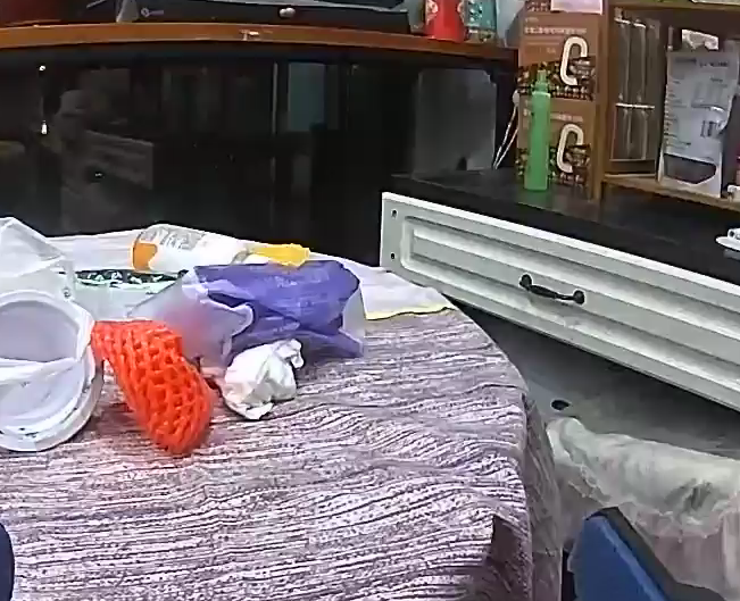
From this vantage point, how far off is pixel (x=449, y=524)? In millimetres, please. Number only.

331

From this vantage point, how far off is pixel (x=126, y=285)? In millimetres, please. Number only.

525

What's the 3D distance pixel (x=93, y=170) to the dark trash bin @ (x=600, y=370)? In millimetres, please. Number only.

No dark trash bin in view.

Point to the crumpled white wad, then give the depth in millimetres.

(x=263, y=373), 426 mm

